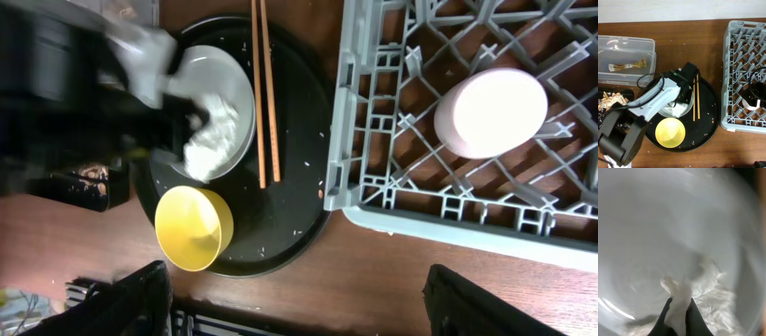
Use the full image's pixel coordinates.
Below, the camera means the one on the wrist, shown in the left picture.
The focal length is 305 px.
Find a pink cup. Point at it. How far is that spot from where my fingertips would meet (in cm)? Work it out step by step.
Where the fingertips would meet: pixel (295, 278), depth ≈ 9.5 cm
Pink cup: pixel (490, 111), depth ≈ 21.3 cm
Forward = object depth − fingertip depth = 21.3 − 9.5 = 11.8 cm
Right of the fingertips ≈ 13.8 cm
Down from the fingertips ≈ -7.4 cm
Straight-line distance = √(forward² + right² + down²) = √(11.8² + 13.8² + (-7.4)²) = 19.6 cm
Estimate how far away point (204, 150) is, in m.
0.439
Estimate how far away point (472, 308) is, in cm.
7.0
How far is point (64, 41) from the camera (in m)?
0.186
